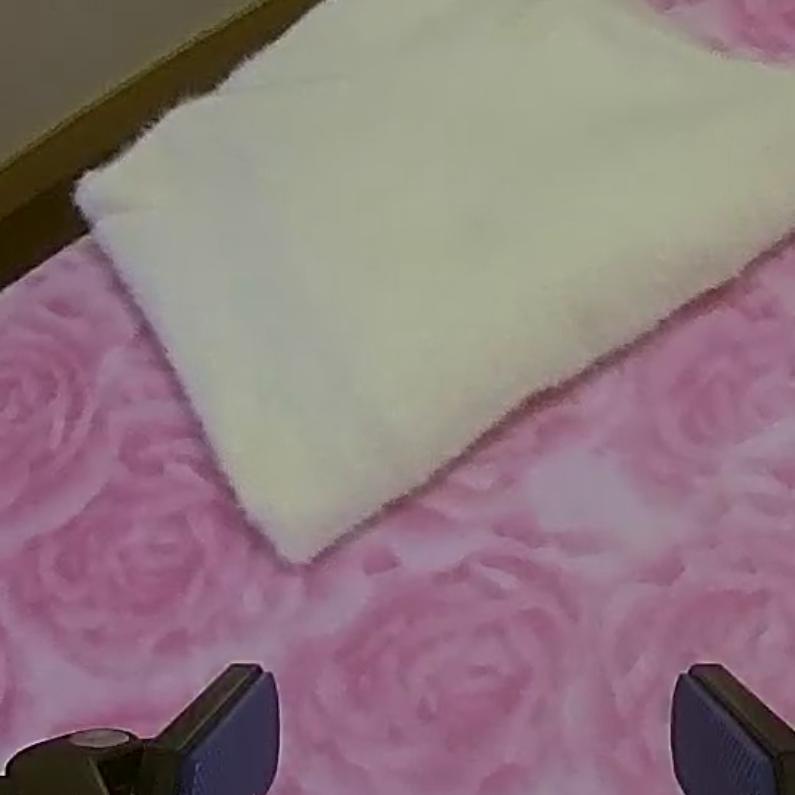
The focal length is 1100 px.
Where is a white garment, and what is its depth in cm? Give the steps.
Position in the image: (478, 173)
Edges: (177, 372), (684, 35)
Size in the image = sqrt((684 - 177)**2 + (372 - 35)**2) = 609 px
Actual size ~ 29.4 cm
Distance = focal length * actual size / size in the image = 1100 * 29.4 / 609 = 53.1 cm
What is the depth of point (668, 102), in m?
0.491
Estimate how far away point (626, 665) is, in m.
0.408
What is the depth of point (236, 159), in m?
0.533
